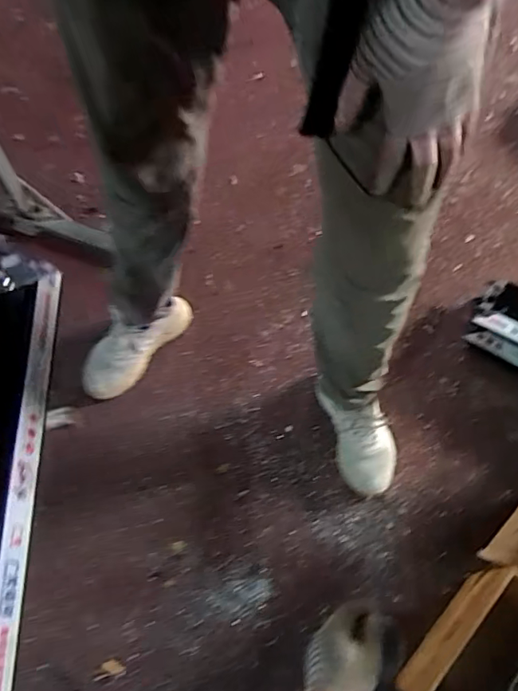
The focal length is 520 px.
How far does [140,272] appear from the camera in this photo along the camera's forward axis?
1004mm

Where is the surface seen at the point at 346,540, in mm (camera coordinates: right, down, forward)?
(175, 393, 988)

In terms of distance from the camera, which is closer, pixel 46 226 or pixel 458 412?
pixel 458 412

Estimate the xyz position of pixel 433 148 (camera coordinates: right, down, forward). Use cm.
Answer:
(16.5, -17.6, 54.2)

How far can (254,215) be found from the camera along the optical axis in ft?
4.72

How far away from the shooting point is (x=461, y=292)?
4.113ft

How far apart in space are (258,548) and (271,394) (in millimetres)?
340

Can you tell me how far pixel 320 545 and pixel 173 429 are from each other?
0.40 metres

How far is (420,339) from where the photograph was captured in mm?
1195

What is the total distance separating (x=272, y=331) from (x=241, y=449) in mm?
287

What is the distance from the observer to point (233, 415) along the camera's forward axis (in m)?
1.14

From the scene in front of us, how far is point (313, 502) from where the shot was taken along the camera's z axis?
3.397ft

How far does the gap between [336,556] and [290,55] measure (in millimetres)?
1367

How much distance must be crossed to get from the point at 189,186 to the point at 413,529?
73.6 centimetres

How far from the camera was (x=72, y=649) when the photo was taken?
911mm

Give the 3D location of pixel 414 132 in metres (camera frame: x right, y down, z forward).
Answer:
(0.143, -0.186, 0.532)

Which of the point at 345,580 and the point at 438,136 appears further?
the point at 345,580

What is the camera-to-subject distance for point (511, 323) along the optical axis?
3.622ft

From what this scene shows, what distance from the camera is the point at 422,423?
1.10 meters

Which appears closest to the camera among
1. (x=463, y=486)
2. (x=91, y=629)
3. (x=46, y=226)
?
(x=91, y=629)

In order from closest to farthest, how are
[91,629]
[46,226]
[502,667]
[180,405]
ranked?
[502,667], [91,629], [180,405], [46,226]

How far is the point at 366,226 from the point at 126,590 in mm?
786

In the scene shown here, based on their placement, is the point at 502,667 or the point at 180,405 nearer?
the point at 502,667
